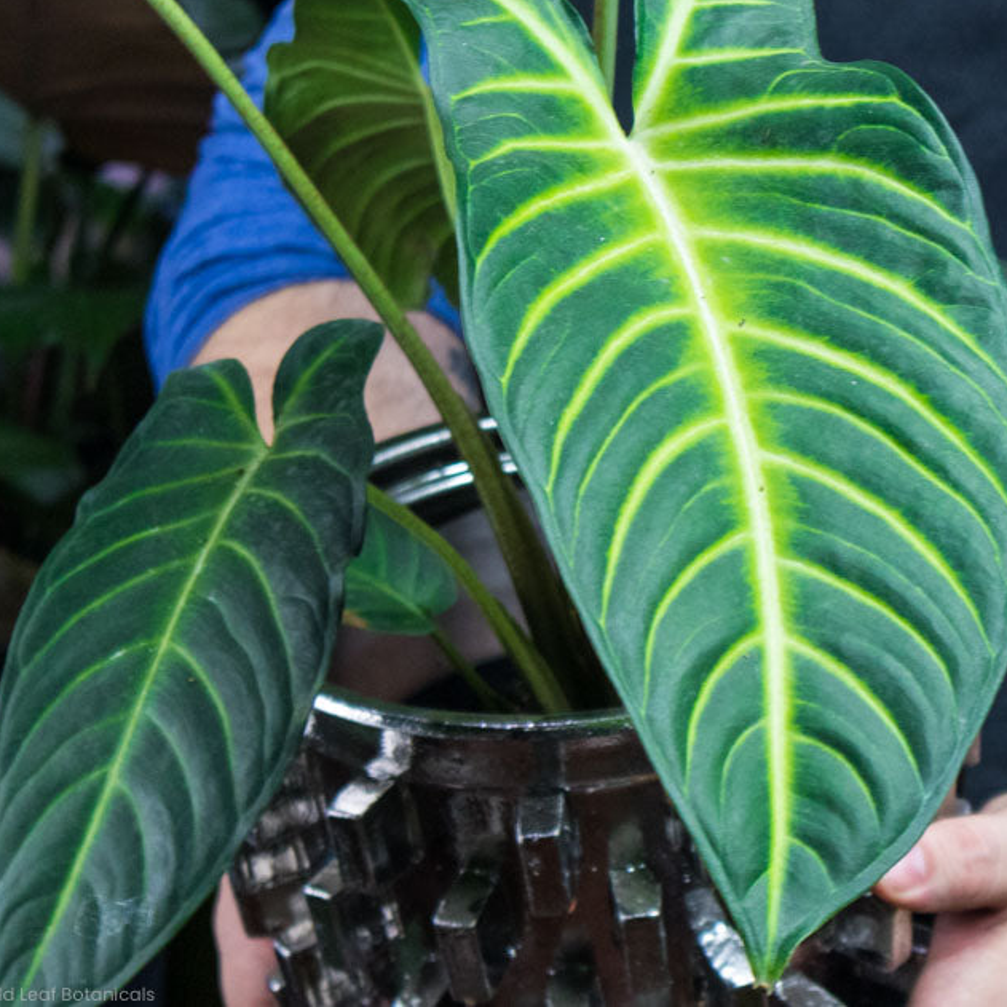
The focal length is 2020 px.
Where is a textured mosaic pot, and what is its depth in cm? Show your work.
Pixel: (506, 859)
Edges: (291, 773), (899, 1003)
Size in pixels = √((899 - 291)² + (1003 - 773)²) = 650 px
Physical size ≈ 19.3 cm
Depth = focal length × physical size / size in pixels = 2020 × 19.3 / 650 = 60.0 cm
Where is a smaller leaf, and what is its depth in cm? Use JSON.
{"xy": [367, 125], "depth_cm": 70.4}
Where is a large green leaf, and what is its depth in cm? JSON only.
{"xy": [739, 385], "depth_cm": 45.9}
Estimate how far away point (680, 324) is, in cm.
46.9
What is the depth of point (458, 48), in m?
0.508
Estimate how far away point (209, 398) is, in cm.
61.8
